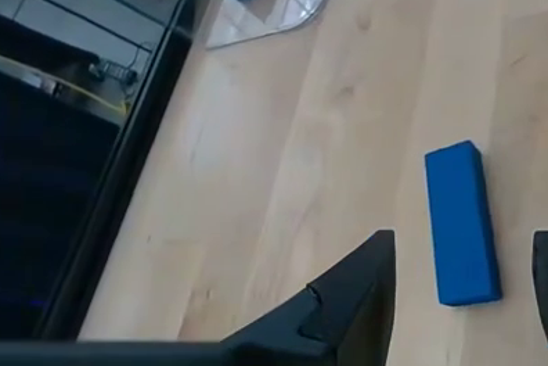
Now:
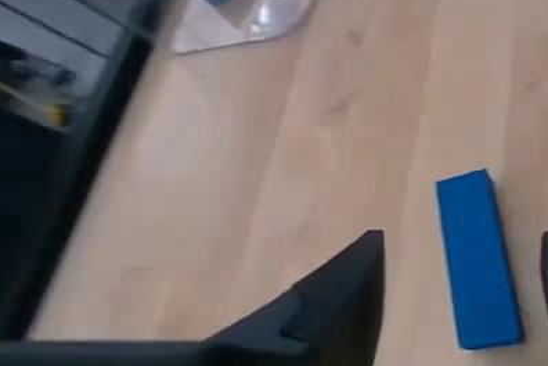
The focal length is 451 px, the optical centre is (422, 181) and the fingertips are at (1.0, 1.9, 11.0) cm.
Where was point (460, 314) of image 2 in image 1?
[440, 273]
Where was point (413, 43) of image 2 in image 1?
[414, 27]
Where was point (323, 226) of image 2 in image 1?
[330, 202]
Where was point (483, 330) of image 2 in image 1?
[460, 288]
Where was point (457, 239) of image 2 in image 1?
[440, 206]
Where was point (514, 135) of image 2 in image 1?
[500, 109]
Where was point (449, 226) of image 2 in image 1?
[435, 195]
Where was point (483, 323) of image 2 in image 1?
[460, 282]
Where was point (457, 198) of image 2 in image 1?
[443, 169]
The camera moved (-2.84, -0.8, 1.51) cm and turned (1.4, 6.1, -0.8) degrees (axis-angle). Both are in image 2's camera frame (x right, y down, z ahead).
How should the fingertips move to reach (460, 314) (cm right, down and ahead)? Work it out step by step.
Match in image 1: (440, 273)
Lens distortion: small
With the camera's turn undone = (440, 273) rotated by (-1.4, -6.1, 0.8) degrees = (391, 285)
Shift in x = 391 - 460 = -69 px
Pixels from centre = 391 - 422 = -31 px
Depth = (focal length * move right - pixels from centre * move ahead) / shift = (451 * (-2.84) - (-31) * 1.51) / (-69) = (-1280.84 - (-46.81)) / (-69) = -1234.03 / (-69) = 17.9 cm
Right of the camera = (x - centre x) * depth / focal length = (460 - 422) * 17.9 / 451 = 1.5 cm
Down from the camera = (y - centre y) * depth / focal length = (314 - 181) * 17.9 / 451 = 5.3 cm
Offset = (right, down, depth) - fingertips = (1.5, 5.3, 17.9) - (1.0, 1.9, 11.0) = (0.5, 3.4, 6.9) cm
Between the fingers? no
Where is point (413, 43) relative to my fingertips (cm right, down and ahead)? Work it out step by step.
Match in image 1: (414, 27)
Lens distortion: small
With the camera's turn undone = (414, 27) rotated by (-1.4, -6.1, 0.8) degrees = (368, 38)
Shift in x = 368 - 413 = -45 px
Pixels from centre = 368 - 422 = -54 px
Depth = (focal length * move right - pixels from centre * move ahead) / shift = (451 * (-2.84) - (-54) * 1.51) / (-45) = (-1280.84 - (-81.54)) / (-45) = -1199.3 / (-45) = 26.7 cm
Right of the camera = (x - centre x) * depth / focal length = (413 - 422) * 26.7 / 451 = -0.5 cm
Down from the camera = (y - centre y) * depth / focal length = (43 - 181) * 26.7 / 451 = -8.2 cm
Offset = (right, down, depth) - fingertips = (-0.5, -8.2, 26.7) - (1.0, 1.9, 11.0) = (-1.5, -10.1, 15.7) cm
Between the fingers? no
